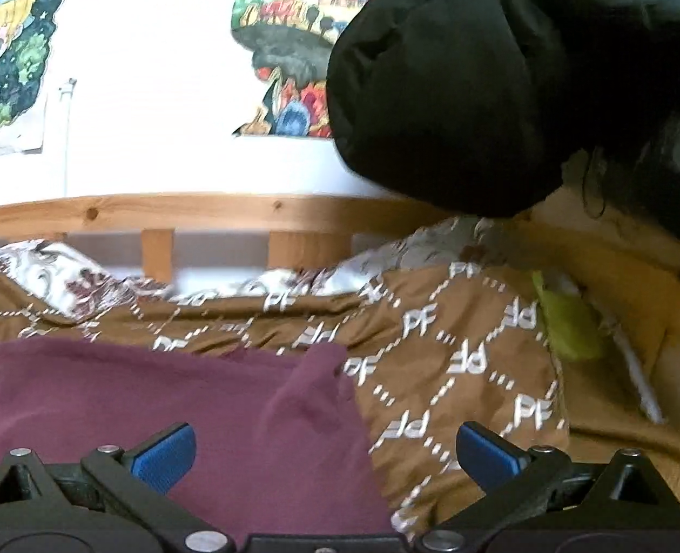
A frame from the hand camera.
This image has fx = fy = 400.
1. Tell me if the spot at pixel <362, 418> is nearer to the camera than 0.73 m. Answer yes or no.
Yes
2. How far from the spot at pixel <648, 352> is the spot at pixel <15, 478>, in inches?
approx 18.3 in
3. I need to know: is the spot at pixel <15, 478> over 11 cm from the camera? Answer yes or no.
No
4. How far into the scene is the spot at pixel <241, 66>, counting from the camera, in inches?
Somewhere near 22.1 in.
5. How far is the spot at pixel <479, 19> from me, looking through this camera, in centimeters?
Its depth is about 26.0 cm.
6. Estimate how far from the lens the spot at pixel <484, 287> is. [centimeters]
About 35.2 cm from the camera.
